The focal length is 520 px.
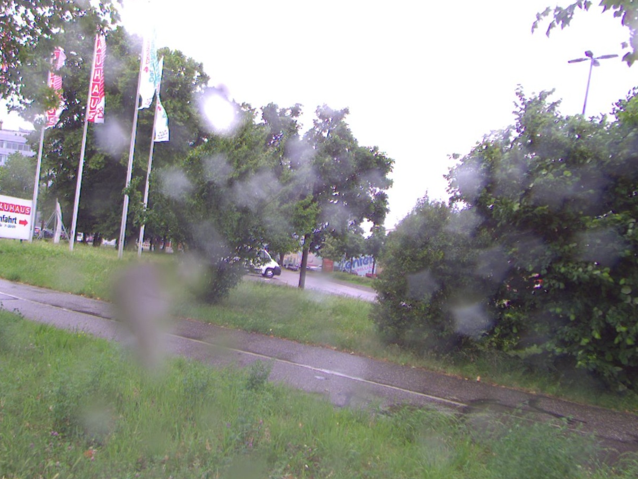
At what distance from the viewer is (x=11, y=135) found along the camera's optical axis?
7.43 m

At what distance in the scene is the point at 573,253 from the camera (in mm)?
8640

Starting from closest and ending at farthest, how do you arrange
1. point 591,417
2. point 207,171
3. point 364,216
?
point 591,417
point 207,171
point 364,216

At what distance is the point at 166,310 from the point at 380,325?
4.63 metres

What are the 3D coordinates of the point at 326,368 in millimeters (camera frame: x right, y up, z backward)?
(104, -1867, -7806)

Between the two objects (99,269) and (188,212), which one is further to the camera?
(99,269)

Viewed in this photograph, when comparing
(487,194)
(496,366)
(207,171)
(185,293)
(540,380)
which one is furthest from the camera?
(185,293)

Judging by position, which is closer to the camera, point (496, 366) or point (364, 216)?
point (496, 366)

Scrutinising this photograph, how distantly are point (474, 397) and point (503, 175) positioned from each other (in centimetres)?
366

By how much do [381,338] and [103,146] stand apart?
131 feet

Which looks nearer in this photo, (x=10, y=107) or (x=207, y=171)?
(x=10, y=107)

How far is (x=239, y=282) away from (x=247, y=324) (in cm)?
282

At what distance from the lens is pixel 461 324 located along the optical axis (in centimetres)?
954

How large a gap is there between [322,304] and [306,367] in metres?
6.49

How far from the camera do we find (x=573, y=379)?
29.5 ft

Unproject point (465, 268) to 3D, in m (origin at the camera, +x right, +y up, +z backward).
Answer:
(2.57, -0.52, -9.74)

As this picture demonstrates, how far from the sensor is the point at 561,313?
8425 mm

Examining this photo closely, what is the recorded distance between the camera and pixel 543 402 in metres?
7.78

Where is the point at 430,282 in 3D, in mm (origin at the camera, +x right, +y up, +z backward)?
(2022, -784, -9982)

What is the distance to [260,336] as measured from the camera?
1007cm

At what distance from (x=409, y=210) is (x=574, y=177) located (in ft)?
11.4

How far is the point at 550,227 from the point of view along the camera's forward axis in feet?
29.2

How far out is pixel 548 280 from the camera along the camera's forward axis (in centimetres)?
872
